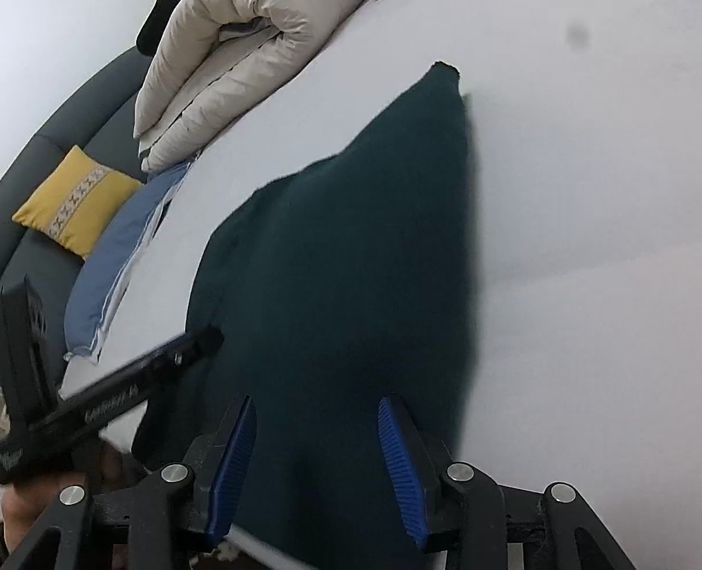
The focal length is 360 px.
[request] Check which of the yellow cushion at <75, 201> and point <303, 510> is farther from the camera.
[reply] yellow cushion at <75, 201>
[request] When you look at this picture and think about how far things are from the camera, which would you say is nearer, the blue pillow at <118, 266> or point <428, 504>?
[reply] point <428, 504>
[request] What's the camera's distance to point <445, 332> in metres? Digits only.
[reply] 0.145
